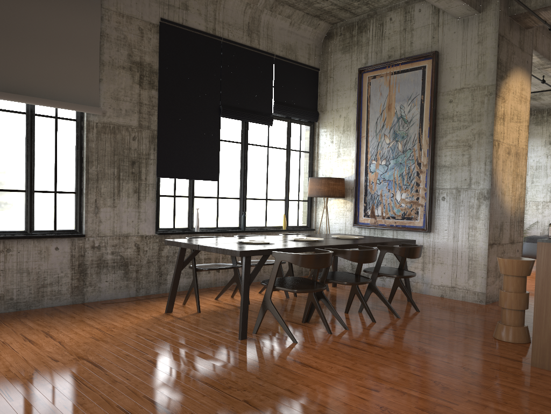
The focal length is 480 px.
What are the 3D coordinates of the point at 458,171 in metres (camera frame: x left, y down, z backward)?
(-3.06, -0.85, -7.99)

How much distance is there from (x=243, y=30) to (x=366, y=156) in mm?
3272

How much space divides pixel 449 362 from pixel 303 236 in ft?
11.3

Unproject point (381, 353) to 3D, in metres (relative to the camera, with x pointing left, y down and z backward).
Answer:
(-1.11, 1.37, -5.00)

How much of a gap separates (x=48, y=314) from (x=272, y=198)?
472cm

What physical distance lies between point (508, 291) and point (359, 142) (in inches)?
183

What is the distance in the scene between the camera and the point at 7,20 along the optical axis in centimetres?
606

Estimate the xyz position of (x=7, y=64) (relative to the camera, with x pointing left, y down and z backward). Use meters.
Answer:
(3.42, -2.01, -6.08)

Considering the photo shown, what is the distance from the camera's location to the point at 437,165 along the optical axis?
825cm

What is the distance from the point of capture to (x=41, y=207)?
6578 mm

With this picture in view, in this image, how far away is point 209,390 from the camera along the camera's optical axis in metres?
3.89

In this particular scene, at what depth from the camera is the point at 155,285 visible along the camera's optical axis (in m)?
7.73

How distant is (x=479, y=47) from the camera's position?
771 centimetres

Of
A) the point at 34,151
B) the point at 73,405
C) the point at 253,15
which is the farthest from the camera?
the point at 253,15

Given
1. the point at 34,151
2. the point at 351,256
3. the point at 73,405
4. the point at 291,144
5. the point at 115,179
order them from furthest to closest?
the point at 291,144 > the point at 115,179 > the point at 34,151 > the point at 351,256 > the point at 73,405

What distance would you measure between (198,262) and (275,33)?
15.3ft

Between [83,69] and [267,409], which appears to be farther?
[83,69]

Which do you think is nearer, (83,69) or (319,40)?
(83,69)

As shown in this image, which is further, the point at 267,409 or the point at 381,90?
the point at 381,90

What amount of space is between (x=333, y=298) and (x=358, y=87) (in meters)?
4.21

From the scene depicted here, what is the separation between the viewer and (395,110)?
28.8 ft

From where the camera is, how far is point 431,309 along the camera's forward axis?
720cm

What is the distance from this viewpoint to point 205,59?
26.9 feet
